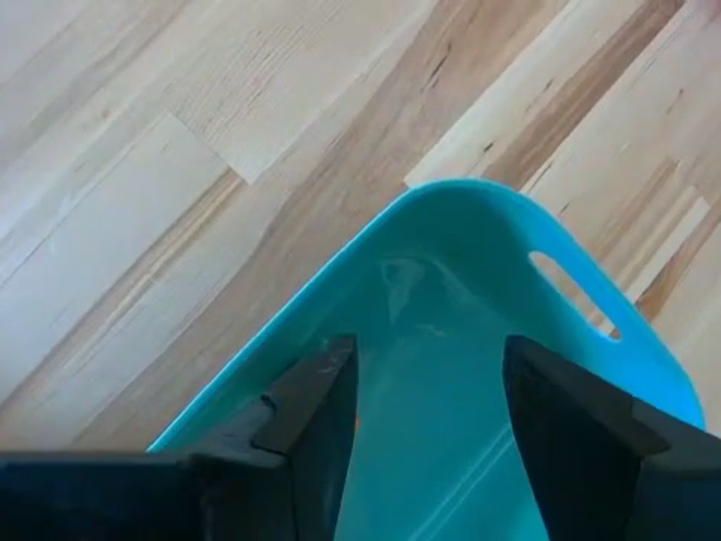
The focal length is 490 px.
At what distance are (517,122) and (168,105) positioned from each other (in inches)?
5.98

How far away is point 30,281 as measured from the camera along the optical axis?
0.19 meters

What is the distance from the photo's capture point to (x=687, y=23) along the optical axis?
239 mm

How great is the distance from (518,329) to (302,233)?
108mm

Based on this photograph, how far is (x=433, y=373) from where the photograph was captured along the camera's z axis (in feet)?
0.73

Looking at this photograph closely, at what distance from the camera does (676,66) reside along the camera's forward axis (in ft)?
0.78

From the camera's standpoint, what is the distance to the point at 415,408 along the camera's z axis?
0.726ft

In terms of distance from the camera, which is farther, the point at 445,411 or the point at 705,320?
the point at 705,320

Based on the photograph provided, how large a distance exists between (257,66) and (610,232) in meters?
0.18

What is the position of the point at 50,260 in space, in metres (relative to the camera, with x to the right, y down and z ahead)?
(-0.118, -0.004, 0.194)

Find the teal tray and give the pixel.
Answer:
(514, 271)

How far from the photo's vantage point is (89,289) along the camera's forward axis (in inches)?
7.75

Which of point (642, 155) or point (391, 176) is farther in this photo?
point (642, 155)

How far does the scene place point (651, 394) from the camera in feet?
0.56

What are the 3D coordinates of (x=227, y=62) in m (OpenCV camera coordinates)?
(-0.053, -0.084, 0.201)

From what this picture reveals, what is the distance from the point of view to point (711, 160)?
0.25 metres

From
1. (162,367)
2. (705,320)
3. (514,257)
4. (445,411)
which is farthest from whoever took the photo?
(705,320)

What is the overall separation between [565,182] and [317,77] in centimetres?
12.6
